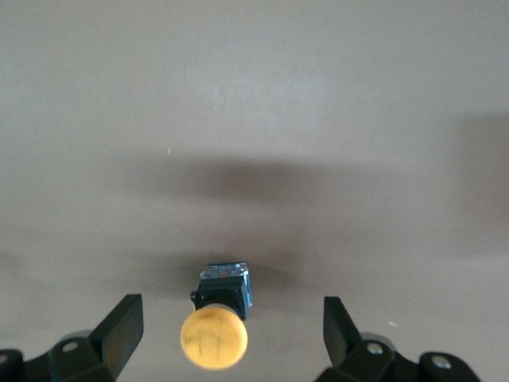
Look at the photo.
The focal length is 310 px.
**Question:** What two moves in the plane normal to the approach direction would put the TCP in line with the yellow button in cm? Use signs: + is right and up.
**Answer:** -1, -2

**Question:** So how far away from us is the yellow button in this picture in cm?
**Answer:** 18

